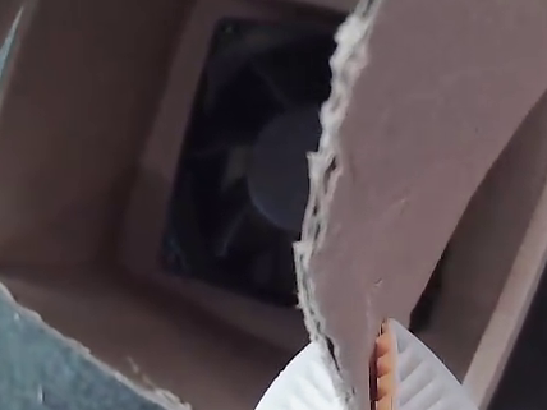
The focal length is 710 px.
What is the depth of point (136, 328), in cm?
22.6
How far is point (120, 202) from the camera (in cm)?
28.2
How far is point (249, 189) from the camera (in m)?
0.239
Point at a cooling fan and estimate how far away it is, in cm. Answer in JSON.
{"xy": [263, 166], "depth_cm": 23.3}
